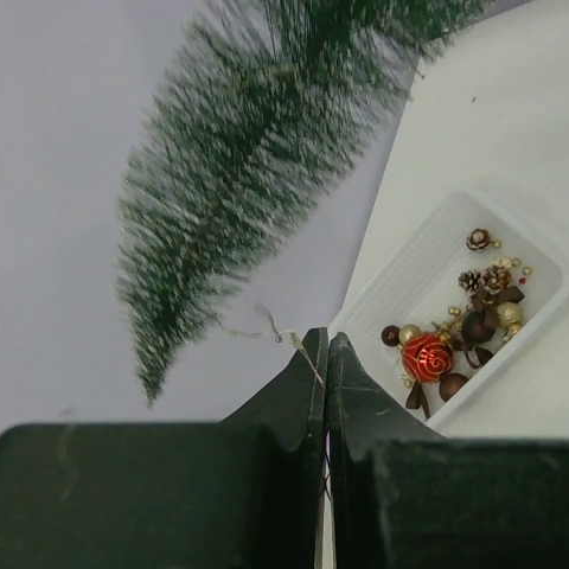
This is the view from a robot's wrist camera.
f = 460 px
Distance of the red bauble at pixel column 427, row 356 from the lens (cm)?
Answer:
66.9 cm.
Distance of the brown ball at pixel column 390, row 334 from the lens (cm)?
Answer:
78.0 cm.
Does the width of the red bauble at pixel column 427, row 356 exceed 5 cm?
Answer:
Yep.
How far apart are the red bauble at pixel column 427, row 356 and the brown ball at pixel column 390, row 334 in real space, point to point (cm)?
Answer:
11.9 cm.
